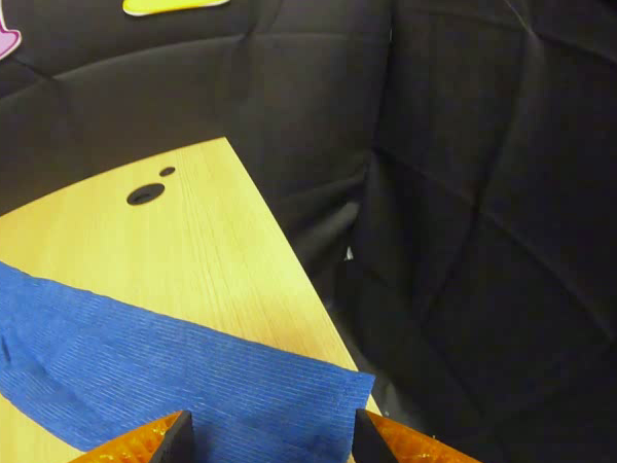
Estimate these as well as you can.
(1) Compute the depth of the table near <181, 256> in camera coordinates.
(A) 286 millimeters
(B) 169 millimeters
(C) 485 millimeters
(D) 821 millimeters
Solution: A
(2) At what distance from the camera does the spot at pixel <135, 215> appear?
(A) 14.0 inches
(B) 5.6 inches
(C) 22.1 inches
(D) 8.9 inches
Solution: A
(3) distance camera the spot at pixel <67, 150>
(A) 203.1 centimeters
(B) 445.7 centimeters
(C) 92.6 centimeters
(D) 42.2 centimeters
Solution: D
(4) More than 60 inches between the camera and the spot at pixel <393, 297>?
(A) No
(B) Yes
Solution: A
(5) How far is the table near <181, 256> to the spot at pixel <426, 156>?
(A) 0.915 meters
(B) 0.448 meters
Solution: B
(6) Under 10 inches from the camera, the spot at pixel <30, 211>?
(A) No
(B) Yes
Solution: A
